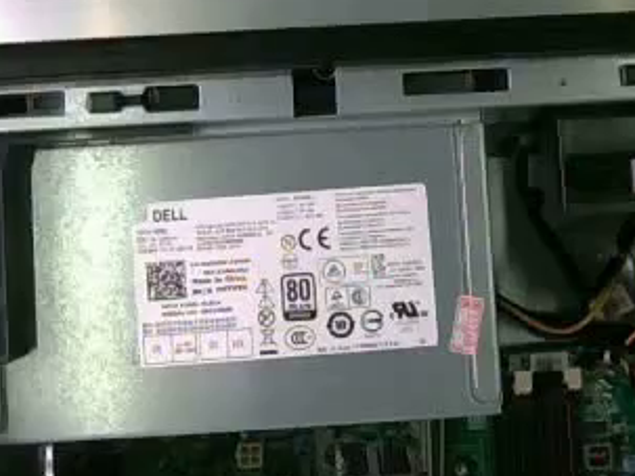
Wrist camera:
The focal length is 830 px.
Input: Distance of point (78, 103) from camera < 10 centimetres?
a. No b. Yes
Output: a
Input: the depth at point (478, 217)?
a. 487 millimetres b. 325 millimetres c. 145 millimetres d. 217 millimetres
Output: d
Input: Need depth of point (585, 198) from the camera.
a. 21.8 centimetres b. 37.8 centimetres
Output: a
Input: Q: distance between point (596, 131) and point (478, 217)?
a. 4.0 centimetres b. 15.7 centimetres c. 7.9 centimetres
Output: a
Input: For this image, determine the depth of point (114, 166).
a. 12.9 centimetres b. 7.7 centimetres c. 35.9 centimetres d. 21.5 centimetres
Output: d
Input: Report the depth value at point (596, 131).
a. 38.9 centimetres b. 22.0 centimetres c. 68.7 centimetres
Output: b
